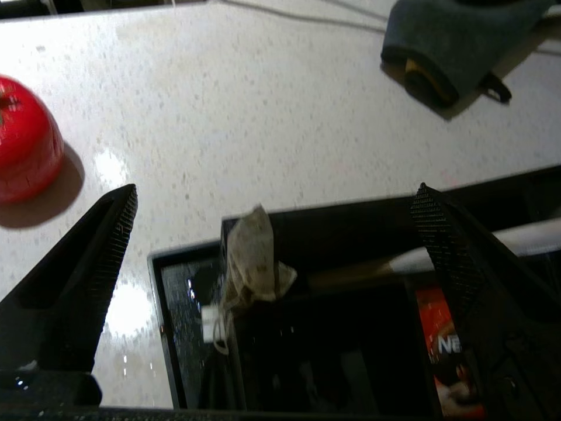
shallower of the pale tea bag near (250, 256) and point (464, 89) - the pale tea bag near (250, 256)
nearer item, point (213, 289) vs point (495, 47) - point (213, 289)
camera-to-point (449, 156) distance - 334mm
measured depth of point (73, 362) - 72mm
